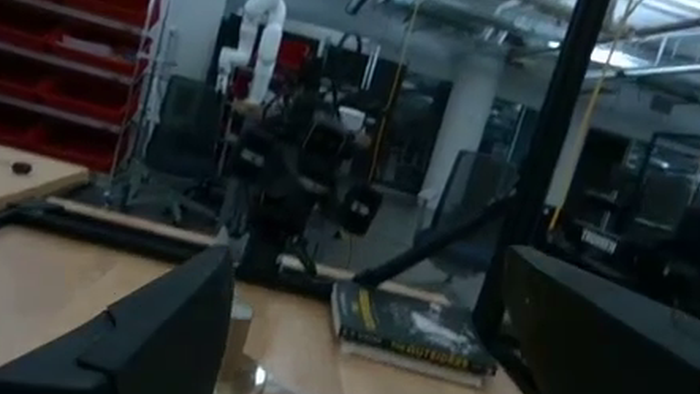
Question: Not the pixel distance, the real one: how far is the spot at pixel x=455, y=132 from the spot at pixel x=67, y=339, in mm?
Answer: ~4525mm

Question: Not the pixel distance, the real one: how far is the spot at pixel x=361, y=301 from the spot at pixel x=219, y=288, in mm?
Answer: ~604mm

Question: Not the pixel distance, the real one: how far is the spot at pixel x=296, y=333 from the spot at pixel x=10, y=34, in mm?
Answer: ~3374mm

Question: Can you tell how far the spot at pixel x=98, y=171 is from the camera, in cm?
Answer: ~313.1cm

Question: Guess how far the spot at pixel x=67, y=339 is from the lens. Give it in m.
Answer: ~0.065m

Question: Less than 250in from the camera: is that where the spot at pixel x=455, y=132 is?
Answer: yep

